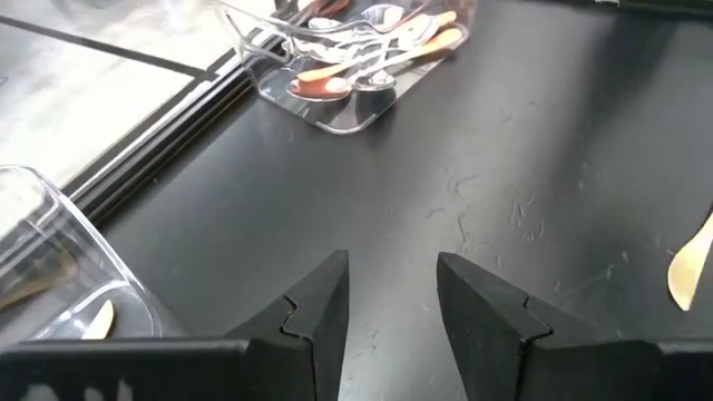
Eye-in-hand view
To face the knife seen at (97, 329) head-on, the hand should translate 7.3 inches left and 4.1 inches down.
The separation between the fingertips and the slim gold utensil seen at (689, 260) measures 9.4 inches.
